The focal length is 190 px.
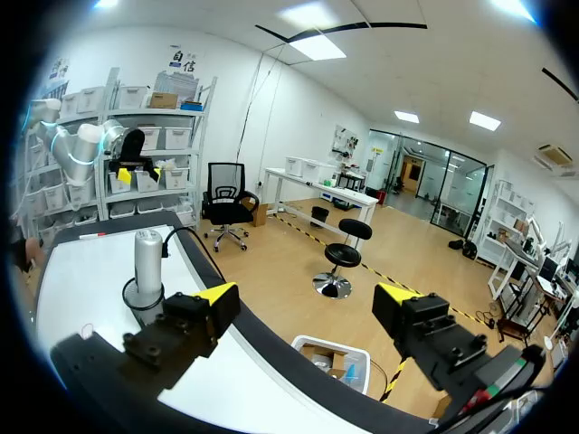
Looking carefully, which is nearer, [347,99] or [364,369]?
[364,369]

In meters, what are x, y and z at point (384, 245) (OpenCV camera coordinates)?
(1.257, 0.432, 2.733)

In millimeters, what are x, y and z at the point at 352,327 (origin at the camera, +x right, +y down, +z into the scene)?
(377, 836, 1236)

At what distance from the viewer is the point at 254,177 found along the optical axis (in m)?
2.920

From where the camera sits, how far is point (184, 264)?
447 millimetres

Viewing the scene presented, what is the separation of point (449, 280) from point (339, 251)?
1882 mm

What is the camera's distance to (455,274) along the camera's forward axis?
2.139 metres

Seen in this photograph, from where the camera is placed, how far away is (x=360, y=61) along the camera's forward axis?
6.890 feet

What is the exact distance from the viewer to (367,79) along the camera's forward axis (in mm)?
2627

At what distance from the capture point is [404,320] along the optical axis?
6.6cm

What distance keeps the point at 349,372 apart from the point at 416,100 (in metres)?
4.291

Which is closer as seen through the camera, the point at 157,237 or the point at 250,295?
the point at 157,237

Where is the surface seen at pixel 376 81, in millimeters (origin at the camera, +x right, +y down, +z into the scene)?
(1354, -2476, 2632)

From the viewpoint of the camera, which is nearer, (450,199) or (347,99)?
(347,99)

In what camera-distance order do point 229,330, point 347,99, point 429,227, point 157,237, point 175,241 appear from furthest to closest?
point 429,227, point 347,99, point 175,241, point 229,330, point 157,237

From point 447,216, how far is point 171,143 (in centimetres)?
646.4

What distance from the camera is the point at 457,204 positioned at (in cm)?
430.2

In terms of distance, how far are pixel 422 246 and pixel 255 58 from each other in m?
4.217

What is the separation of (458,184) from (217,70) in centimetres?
635.1

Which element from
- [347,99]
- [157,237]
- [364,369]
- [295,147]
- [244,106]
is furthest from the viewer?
[347,99]

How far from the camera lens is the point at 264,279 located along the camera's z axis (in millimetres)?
1597

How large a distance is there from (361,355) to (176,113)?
2.382 metres

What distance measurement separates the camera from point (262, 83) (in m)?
2.360
